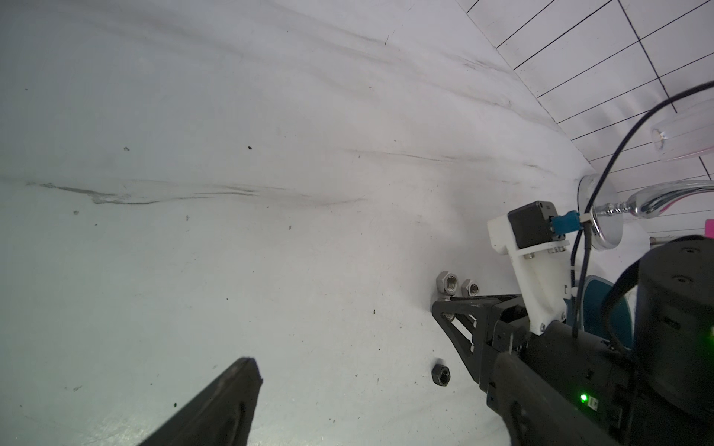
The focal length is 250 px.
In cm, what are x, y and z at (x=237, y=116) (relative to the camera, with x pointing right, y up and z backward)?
(-10.5, 8.2, -20.6)

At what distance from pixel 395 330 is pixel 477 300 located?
85mm

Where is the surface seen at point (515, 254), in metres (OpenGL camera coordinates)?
(0.129, -0.025, -0.214)

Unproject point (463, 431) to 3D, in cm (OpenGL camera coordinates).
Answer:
(11.2, -22.2, -28.4)

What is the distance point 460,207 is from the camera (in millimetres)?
326

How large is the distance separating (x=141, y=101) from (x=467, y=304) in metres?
0.30

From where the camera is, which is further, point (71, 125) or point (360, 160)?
point (360, 160)

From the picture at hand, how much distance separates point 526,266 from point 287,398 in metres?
0.22

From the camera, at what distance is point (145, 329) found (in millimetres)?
162

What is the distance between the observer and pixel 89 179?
0.16 m

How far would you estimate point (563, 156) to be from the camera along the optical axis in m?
0.49

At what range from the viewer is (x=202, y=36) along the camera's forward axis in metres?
0.20

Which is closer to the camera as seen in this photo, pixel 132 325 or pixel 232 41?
pixel 132 325

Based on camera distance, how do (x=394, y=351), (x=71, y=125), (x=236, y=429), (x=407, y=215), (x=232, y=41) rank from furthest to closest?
(x=407, y=215), (x=394, y=351), (x=232, y=41), (x=71, y=125), (x=236, y=429)

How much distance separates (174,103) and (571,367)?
337 millimetres

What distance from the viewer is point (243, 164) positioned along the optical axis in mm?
204

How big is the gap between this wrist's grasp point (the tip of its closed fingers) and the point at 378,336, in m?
0.16

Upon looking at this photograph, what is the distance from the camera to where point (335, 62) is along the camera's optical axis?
259 millimetres

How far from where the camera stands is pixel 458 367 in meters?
0.29

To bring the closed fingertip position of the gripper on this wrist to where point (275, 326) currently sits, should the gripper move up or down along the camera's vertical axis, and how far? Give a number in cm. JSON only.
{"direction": "down", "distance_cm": 2.8}

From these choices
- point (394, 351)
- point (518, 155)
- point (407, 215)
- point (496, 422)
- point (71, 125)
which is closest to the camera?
point (71, 125)

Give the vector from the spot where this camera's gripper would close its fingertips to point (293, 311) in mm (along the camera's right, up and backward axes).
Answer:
(-60, -19, -113)

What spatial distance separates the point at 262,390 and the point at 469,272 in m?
0.25

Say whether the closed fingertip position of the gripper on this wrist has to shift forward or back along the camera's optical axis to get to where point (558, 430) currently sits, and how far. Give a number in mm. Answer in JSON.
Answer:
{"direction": "back", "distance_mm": 36}

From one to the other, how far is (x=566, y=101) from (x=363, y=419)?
576mm

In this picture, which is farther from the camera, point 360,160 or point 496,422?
point 496,422

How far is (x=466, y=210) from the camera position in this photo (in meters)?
0.33
